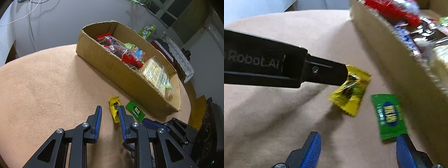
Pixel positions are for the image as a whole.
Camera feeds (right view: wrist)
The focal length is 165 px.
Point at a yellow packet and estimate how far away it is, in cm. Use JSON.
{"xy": [351, 94], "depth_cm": 15.2}
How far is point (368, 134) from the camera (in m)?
0.134
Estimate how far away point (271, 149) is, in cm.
12.5
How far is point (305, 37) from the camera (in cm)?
21.7
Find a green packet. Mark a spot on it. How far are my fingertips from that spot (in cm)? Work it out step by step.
Where the fingertips would meet: pixel (358, 140), depth ≈ 12.9 cm
Green packet: pixel (388, 115), depth ≈ 14.0 cm
Forward = object depth - fingertip depth = 14.0 - 12.9 = 1.1 cm
Right of the fingertips ≈ 2.6 cm
Down from the fingertips ≈ -1.8 cm
Straight-line distance = sqrt(forward^2 + right^2 + down^2) = sqrt(1.1^2 + 2.6^2 + (-1.8)^2) = 3.3 cm
